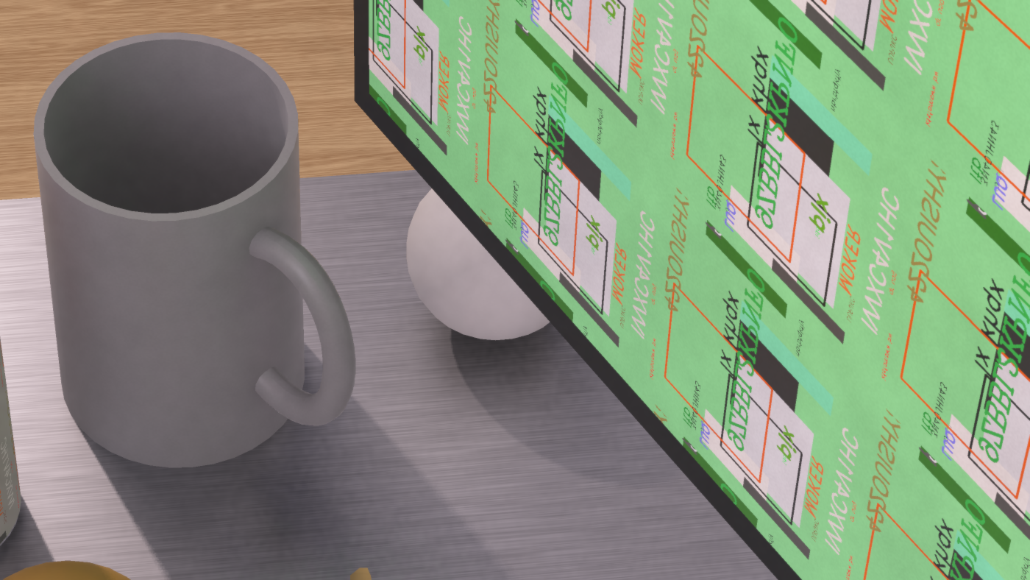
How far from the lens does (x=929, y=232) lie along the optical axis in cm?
72.9

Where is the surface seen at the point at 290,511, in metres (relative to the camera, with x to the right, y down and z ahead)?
(-0.070, 0.069, 1.042)

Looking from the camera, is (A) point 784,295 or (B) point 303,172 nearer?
(A) point 784,295

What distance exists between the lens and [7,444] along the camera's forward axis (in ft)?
3.294

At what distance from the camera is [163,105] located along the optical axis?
103.8 cm

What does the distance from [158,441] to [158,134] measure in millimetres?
97

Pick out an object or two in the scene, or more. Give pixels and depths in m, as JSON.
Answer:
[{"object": "mug", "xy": [186, 286], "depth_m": 0.989}]

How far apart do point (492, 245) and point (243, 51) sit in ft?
0.407

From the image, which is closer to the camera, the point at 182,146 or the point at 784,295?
the point at 784,295

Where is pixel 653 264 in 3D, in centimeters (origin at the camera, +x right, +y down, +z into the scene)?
(3.6, -0.7, 85.2)

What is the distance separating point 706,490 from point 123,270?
8.05 inches

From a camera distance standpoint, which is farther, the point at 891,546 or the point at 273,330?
the point at 273,330

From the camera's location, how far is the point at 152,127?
1.044m

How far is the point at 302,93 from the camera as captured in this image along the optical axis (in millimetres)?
2146

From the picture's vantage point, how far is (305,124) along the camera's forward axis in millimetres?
2127

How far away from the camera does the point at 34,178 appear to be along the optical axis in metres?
2.088

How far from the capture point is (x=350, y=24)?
218.9 cm

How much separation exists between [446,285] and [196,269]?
0.337 ft
